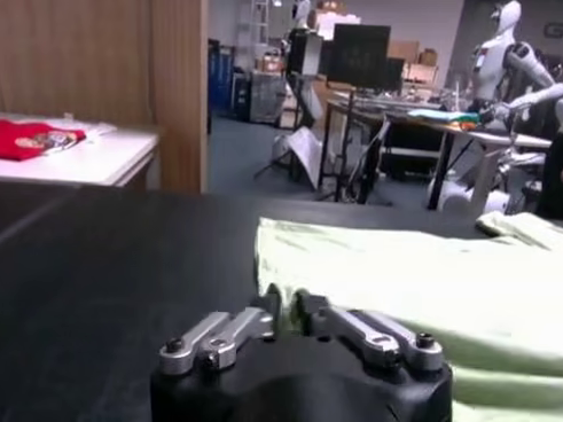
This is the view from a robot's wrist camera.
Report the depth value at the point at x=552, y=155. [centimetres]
I'd say 101.0 cm.
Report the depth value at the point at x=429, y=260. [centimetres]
I'd say 45.1 cm.
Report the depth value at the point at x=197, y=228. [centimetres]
I'd say 47.6 cm.
